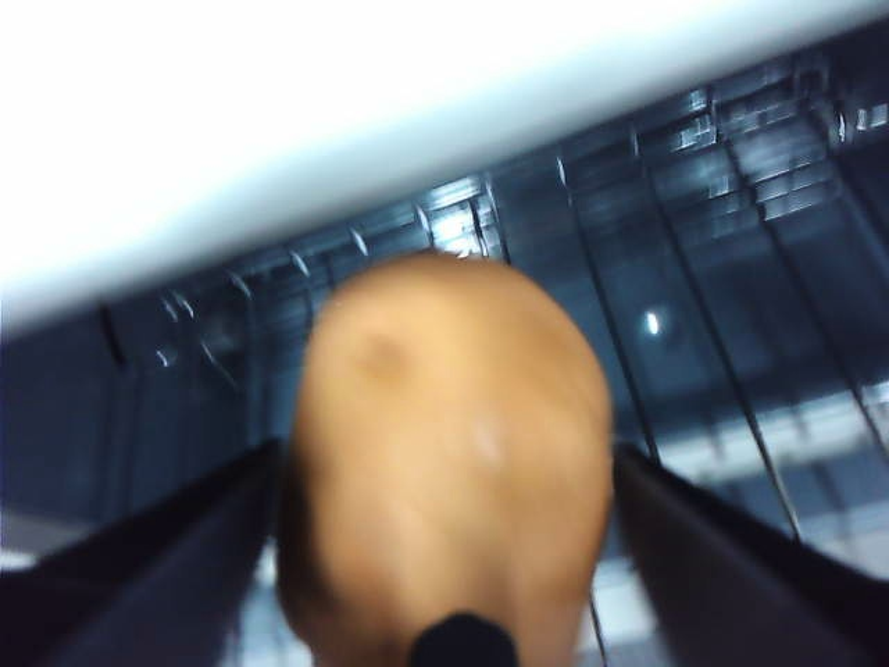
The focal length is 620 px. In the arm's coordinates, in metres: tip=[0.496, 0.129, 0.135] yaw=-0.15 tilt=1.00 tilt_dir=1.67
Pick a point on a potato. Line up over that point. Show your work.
Potato: at (452, 466)
Spot straight below the gripper: (455, 452)
Gap right in the image ≈ 0.013 m
Gap up in the image ≈ -0.017 m
Image right, in the arm's axes = (cos(yaw), sin(yaw)) = (cos(-0.15), sin(-0.15)) = (0.989, -0.149)
Image up, in the arm's axes = (-sin(yaw), cos(yaw)) = (0.149, 0.989)
Move = gap right * image right + gap up * image up = 0.013 * (0.989, -0.149) + (-0.017) * (0.149, 0.989) = (0.010, -0.019) m
New position = tip + move = (0.496, 0.129) + (0.010, -0.019) = (0.506, 0.110) m
Distance to move = sqrt(0.010^2 + (-0.019)^2) = 0.021 m
Lined up to begin with (within 0.02 m)? 0.021 >= 0.02, so no
